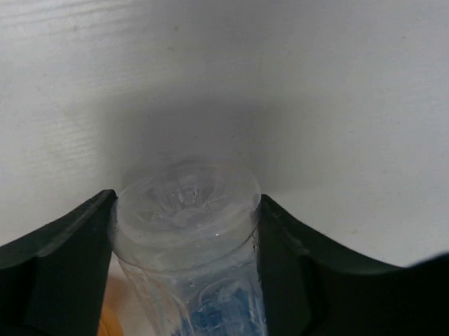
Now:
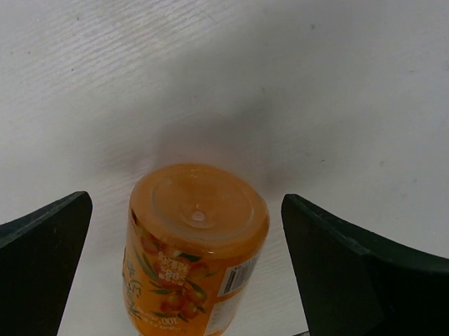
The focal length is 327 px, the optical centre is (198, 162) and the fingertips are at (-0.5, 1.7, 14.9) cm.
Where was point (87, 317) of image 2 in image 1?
out of view
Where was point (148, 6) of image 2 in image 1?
[44, 130]
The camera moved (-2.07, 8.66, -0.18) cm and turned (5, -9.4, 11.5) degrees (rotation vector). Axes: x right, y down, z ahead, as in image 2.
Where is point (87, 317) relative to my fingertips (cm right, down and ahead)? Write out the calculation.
Same point in image 1: out of view, so can't triangulate
Estimated depth ≈ 22.0 cm
Right of the camera ≈ -7.6 cm
Down from the camera ≈ 10.6 cm
Offset = (right, down, depth) − fingertips = (-7.6, 10.6, 22.0) − (-0.5, 1.7, 14.9) = (-7.1, 8.9, 7.1) cm
Would the fingertips close on that exact spot? no
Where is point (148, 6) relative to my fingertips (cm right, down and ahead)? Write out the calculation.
Same point in image 1: (44, 130)
Lens distortion: small
Corrected for the turn = (44, 130) rotated by (-5, 9.4, -11.5) degrees = (105, 184)
Shift in y = 184 − 6 = 178 px
Pixels from centre = 184 − 162 = 22 px
Depth = (focal length × move down − pixels from centre × move ahead) / shift = (327 × 8.66 − 22 × (-0.18)) / 178 = (2831.82 − (-3.96)) / 178 = 2835.78 / 178 = 15.9 cm
Right of the camera = (x − centre x) × depth / focal length = (148 − 198) × 15.9 / 327 = -2.4 cm
Down from the camera = (y − centre y) × depth / focal length = (6 − 162) × 15.9 / 327 = -7.6 cm
Offset = (right, down, depth) − fingertips = (-2.4, -7.6, 15.9) − (-0.5, 1.7, 14.9) = (-1.9, -9.3, 1.0) cm
Would the fingertips close on that exact spot? no
